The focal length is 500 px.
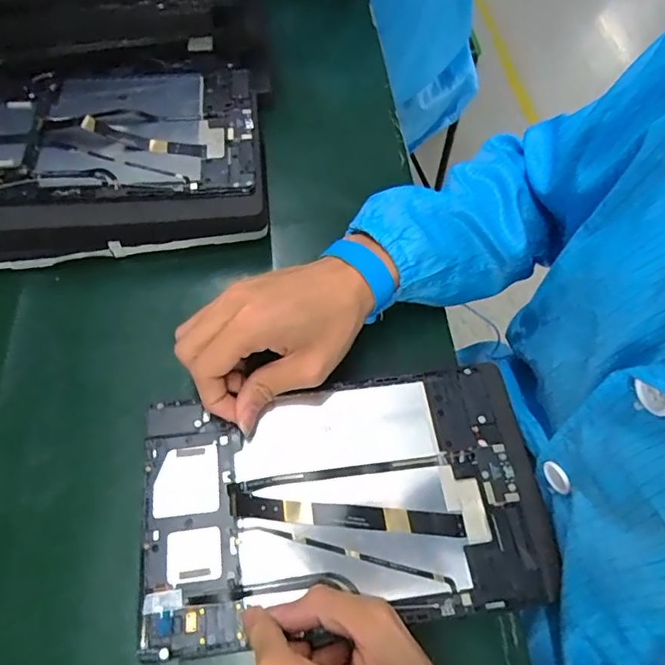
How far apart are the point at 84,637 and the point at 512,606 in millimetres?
264

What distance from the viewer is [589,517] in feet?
0.90

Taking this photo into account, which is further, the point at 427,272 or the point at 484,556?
the point at 427,272

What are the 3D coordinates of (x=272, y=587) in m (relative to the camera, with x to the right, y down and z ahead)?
(-0.037, 0.152, 0.311)

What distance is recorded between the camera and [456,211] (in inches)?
14.82

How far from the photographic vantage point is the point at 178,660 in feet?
0.96

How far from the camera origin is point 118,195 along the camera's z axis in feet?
1.29

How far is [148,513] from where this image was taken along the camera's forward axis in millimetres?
324

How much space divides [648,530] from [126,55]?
1.714 ft

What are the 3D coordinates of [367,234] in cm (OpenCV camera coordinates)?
(2.6, -7.4, 37.1)

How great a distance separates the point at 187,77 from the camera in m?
0.46

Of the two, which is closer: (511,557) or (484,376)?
(511,557)

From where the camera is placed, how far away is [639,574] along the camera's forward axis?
0.23 m

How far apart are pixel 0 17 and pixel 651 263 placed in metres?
0.51

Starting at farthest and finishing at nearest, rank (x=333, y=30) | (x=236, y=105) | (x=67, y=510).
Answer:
(x=333, y=30), (x=236, y=105), (x=67, y=510)

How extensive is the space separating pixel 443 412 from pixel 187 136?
0.31 meters

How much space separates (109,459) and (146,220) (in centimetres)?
18.4

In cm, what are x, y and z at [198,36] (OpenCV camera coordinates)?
(-12.7, -28.0, 45.2)

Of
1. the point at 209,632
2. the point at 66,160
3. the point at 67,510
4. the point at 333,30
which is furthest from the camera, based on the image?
the point at 333,30

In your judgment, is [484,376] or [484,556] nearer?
[484,556]

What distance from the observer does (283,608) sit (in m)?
0.29

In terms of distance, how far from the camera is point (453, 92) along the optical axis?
3.214 feet

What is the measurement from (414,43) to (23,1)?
57.6cm
